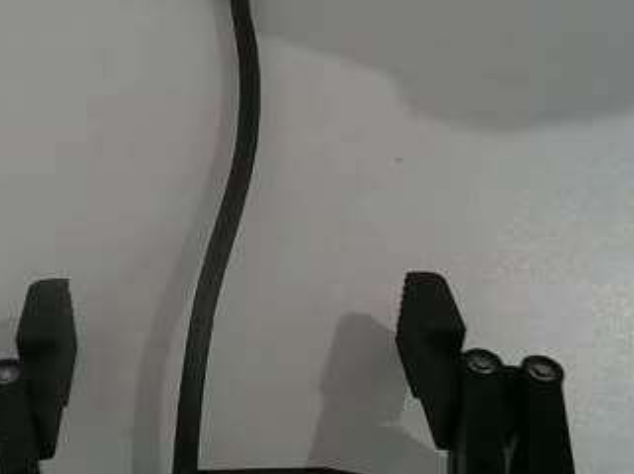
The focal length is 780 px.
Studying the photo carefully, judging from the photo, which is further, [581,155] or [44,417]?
[581,155]

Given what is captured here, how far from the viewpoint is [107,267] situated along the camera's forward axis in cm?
19.7

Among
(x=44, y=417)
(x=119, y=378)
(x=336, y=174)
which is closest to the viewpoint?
(x=44, y=417)

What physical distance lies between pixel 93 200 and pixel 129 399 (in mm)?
55

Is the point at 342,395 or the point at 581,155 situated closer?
the point at 342,395

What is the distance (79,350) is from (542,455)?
0.108 metres

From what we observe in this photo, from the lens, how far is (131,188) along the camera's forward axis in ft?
0.680

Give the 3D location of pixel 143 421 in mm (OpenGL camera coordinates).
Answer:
(-42, -44, -182)

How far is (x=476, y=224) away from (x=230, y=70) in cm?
8.2

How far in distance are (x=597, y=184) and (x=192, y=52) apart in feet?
0.395

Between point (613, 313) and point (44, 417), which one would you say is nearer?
point (44, 417)

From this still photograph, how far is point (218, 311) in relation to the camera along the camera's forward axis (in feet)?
0.647

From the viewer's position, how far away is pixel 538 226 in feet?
0.721

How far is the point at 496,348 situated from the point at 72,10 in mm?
154

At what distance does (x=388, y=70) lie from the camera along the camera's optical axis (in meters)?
0.233

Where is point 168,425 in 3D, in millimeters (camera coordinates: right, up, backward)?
(-36, -45, -183)

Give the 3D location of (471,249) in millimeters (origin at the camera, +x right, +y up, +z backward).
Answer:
(40, -4, -214)

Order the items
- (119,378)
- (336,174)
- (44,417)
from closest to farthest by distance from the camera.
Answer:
(44,417) < (119,378) < (336,174)

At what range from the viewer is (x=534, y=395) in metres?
0.152

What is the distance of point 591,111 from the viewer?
237 millimetres

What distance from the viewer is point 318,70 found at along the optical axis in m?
0.230

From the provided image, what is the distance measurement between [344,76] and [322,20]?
0.067 ft

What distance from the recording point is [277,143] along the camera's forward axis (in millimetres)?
219
